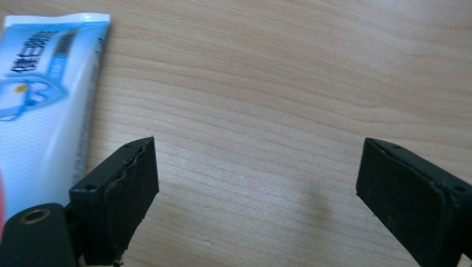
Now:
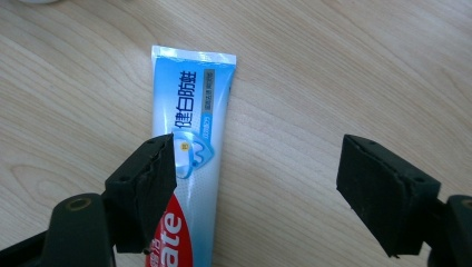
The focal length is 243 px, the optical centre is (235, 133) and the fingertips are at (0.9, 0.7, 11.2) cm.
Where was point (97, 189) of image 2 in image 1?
out of view
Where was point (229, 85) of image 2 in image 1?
[101, 37]
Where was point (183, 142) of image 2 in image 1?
[19, 85]
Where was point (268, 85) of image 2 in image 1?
[152, 36]
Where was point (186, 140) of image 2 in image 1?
[24, 83]
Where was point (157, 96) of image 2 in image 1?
out of view
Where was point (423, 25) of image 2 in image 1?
out of view
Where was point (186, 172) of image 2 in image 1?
[15, 114]
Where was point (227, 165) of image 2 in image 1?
[103, 118]
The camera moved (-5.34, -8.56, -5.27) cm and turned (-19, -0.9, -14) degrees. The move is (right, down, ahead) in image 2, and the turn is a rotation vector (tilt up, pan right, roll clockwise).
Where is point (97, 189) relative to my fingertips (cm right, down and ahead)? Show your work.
In image 1: out of view, so can't triangulate
Estimated depth ≈ 16.3 cm
Right of the camera = (x − centre x) × depth / focal length = (97 − 235) × 16.3 / 243 = -9.3 cm
Down from the camera = (y − centre y) × depth / focal length = (189 − 133) × 16.3 / 243 = 3.8 cm
Offset = (right, down, depth) − fingertips = (-9.3, 3.8, 16.3) − (0.9, 0.7, 11.2) = (-10.2, 3.1, 5.1) cm
If I closed now, would that point be between the fingertips? no
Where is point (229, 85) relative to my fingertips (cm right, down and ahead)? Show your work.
In image 1: (101, 37)
Lens distortion: small
Without the rotation = (101, 37) rotated by (19, 0.9, 14) degrees = (118, -113)
Shift in y = -113 − 85 = -198 px
Pixels from centre = -113 − 133 = -246 px
Depth = (focal length × move down − pixels from centre × move ahead) / shift = (243 × (-8.56) − (-246) × (-5.27)) / (-198) = (-2080.08 − 1296.42) / (-198) = -3376.5 / (-198) = 17.1 cm
Right of the camera = (x − centre x) × depth / focal length = (229 − 235) × 17.1 / 243 = -0.4 cm
Down from the camera = (y − centre y) × depth / focal length = (85 − 133) × 17.1 / 243 = -3.4 cm
Offset = (right, down, depth) − fingertips = (-0.4, -3.4, 17.1) − (0.9, 0.7, 11.2) = (-1.3, -4.1, 5.9) cm
If I closed now, would that point be between the fingertips? no
